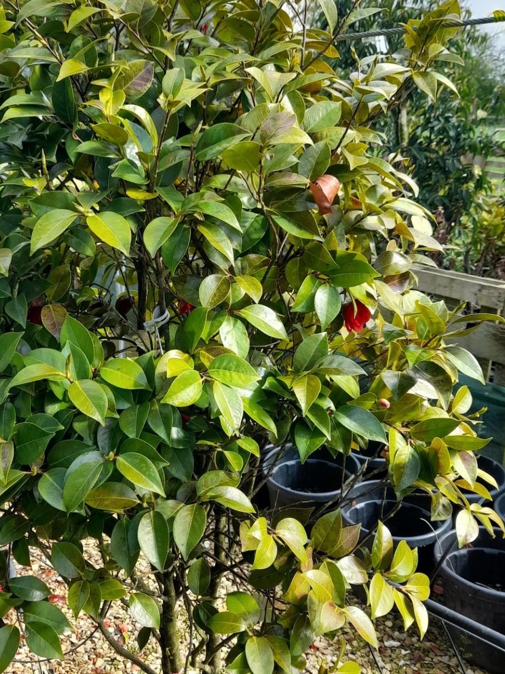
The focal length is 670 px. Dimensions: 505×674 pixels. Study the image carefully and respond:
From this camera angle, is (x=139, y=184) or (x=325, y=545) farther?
(x=325, y=545)

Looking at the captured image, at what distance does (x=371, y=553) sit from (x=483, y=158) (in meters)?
4.03

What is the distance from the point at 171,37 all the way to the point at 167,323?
0.50m

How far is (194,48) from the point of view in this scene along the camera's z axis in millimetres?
1178

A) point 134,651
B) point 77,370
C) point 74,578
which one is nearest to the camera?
point 77,370

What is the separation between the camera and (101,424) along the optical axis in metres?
0.90

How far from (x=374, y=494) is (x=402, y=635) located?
65 cm

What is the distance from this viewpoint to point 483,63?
18.9ft

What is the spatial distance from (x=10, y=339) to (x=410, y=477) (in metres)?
0.64

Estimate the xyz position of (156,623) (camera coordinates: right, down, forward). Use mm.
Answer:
(-150, 440, 1057)

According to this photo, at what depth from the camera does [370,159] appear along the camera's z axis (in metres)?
1.10

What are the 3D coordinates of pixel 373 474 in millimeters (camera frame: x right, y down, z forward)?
(225, 255, 1296)

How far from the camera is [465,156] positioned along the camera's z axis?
457cm

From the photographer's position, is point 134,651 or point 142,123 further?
point 134,651

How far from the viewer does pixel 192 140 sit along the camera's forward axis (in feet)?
3.24

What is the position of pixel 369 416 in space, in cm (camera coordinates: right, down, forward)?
(17, 12, 103)

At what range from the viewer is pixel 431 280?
367cm

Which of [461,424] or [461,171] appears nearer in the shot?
[461,424]

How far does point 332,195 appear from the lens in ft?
3.17

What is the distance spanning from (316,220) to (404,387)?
31 centimetres

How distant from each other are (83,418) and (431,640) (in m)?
2.25

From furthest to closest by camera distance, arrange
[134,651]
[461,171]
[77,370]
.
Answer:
[461,171], [134,651], [77,370]

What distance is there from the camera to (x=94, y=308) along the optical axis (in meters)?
1.26
